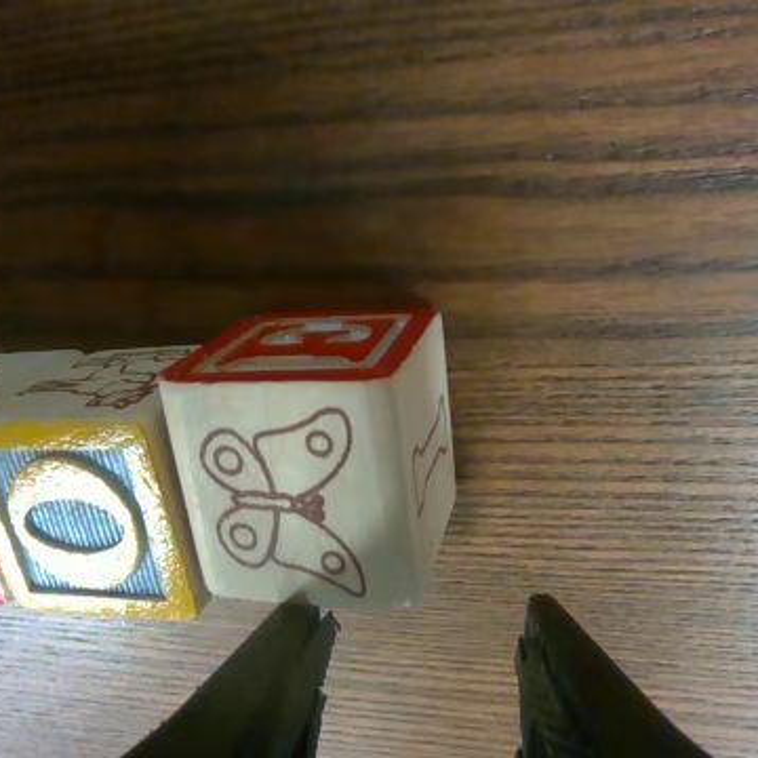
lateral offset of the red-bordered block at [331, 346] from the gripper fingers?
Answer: 0.011 m to the left.
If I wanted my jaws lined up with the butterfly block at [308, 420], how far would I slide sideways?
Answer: 0.012 m to the left.
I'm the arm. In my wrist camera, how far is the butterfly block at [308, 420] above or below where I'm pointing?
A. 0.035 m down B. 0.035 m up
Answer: B.
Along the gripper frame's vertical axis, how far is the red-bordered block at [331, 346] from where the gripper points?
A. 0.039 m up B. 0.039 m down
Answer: A.
